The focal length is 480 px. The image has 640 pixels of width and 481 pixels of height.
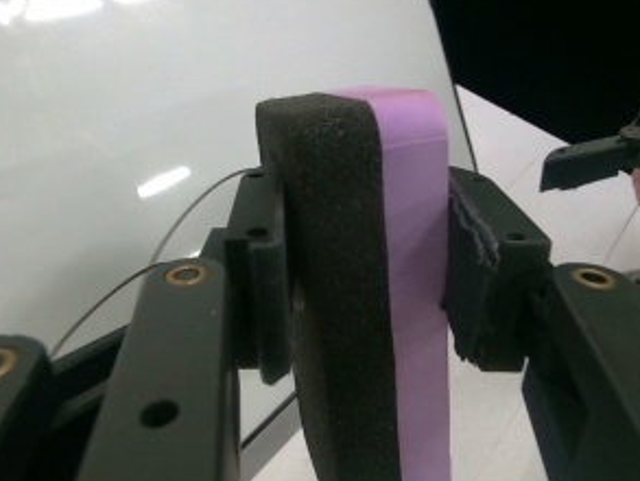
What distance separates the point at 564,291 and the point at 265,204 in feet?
0.182

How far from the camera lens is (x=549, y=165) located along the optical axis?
24.5cm

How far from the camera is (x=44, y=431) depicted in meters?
0.062

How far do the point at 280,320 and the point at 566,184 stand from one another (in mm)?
227

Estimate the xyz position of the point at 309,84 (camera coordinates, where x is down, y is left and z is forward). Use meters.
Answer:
(-0.072, 0.005, 0.219)

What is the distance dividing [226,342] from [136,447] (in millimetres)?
19

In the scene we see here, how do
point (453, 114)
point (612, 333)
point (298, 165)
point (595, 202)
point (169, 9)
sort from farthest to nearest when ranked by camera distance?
point (595, 202), point (453, 114), point (169, 9), point (298, 165), point (612, 333)

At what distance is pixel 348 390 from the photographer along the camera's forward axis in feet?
0.340

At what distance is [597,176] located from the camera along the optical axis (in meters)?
0.250

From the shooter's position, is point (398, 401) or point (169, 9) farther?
point (169, 9)

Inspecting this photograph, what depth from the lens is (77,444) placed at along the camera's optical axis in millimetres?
66

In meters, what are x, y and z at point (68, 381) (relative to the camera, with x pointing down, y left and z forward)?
(0.022, 0.038, 0.073)

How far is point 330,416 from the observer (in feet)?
0.346

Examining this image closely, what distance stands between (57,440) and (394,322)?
6.4 centimetres

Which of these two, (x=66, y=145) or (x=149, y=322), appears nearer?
(x=149, y=322)

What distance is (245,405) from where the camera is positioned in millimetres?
197

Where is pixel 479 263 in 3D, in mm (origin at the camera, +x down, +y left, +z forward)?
(4, -30, 87)

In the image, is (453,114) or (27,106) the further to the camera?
(453,114)

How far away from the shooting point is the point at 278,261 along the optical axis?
80mm

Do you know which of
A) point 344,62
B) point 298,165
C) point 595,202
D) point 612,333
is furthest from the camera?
point 595,202

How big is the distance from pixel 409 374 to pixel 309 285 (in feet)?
0.102

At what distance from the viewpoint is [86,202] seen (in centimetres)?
15.7
